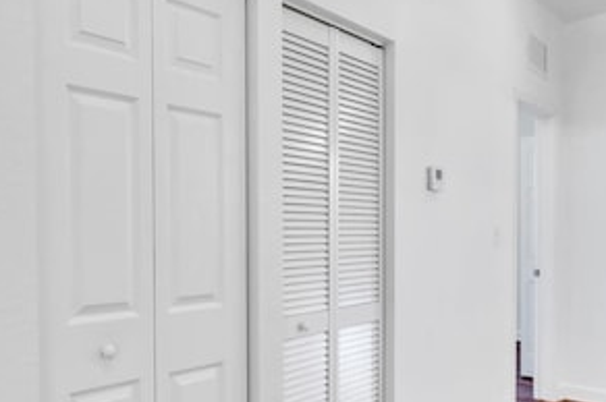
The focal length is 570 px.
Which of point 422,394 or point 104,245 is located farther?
point 422,394

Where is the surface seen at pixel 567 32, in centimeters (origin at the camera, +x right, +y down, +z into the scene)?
(186, -120, 465)

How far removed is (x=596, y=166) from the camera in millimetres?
4489

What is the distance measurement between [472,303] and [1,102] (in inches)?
104

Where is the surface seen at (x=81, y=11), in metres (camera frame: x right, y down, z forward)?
(-0.57, -0.48, 1.42)

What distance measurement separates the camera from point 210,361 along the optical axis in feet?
5.61

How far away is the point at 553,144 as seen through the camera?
455 centimetres

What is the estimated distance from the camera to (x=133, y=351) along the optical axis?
149 centimetres

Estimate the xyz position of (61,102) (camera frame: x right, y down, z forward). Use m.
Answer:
(-0.60, -0.24, 1.35)

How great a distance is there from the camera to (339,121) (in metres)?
2.39

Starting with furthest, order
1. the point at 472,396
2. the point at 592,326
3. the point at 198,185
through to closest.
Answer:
1. the point at 592,326
2. the point at 472,396
3. the point at 198,185

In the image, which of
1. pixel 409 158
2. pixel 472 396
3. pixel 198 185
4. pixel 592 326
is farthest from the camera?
pixel 592 326

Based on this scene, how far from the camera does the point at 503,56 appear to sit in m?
3.61

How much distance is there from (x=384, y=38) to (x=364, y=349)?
133 cm

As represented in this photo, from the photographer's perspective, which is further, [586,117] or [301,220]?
[586,117]

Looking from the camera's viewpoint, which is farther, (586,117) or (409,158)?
(586,117)

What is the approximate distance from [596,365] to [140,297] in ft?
12.9

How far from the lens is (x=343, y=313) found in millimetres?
2349

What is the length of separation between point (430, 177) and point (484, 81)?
844 mm

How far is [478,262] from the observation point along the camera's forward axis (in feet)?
10.7

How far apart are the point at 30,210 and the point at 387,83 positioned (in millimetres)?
1796

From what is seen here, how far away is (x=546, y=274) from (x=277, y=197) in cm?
321

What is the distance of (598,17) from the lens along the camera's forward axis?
4547 millimetres
